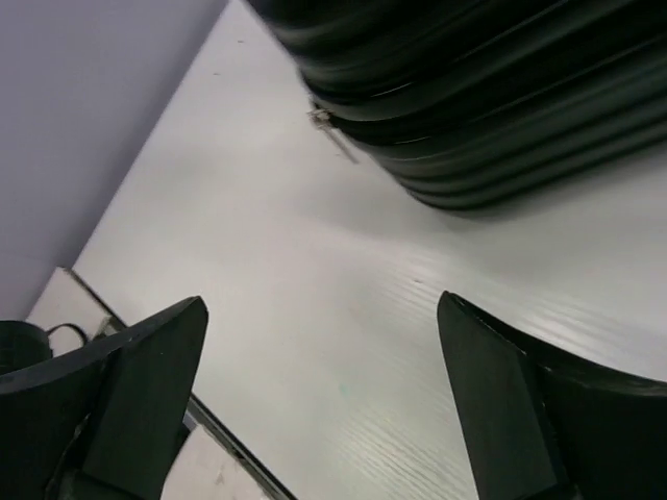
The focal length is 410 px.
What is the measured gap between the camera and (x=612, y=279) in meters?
0.209

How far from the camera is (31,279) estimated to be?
0.563m

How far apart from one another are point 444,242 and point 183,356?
0.184 m

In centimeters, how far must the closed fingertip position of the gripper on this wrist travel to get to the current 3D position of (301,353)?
15.4

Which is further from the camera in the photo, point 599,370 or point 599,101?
point 599,101

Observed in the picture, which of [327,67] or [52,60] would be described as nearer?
[327,67]

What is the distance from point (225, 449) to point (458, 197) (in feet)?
0.776

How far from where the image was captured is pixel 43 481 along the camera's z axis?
0.227ft

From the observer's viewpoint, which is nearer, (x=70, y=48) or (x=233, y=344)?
(x=233, y=344)

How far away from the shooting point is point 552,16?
138 millimetres

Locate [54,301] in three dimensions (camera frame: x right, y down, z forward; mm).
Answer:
(-362, 63, 525)

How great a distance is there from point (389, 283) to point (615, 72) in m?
0.166

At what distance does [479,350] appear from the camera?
11.1cm

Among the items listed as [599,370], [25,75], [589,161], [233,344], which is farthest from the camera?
[25,75]

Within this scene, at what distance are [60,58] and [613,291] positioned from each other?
62.7 cm

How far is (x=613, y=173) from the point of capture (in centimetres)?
22.6

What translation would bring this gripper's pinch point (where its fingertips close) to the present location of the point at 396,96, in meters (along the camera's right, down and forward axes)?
(0.030, -0.084, 0.020)

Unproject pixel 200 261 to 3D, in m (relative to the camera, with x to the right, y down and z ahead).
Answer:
(-0.129, 0.009, 0.393)

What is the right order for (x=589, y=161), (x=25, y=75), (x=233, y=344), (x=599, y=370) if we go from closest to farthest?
(x=599, y=370), (x=589, y=161), (x=233, y=344), (x=25, y=75)

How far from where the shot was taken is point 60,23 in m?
0.497

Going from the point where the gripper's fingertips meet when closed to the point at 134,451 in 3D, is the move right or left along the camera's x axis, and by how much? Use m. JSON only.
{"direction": "left", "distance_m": 0.043}

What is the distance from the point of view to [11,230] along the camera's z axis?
1.737 feet

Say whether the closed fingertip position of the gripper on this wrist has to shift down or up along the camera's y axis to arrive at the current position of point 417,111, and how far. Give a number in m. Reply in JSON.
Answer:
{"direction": "up", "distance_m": 0.080}

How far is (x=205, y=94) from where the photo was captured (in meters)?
0.511

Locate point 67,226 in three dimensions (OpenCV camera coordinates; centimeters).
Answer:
(-37.7, -3.7, 57.3)

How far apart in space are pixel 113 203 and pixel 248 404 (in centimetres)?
37.9

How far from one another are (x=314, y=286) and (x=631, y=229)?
199 mm
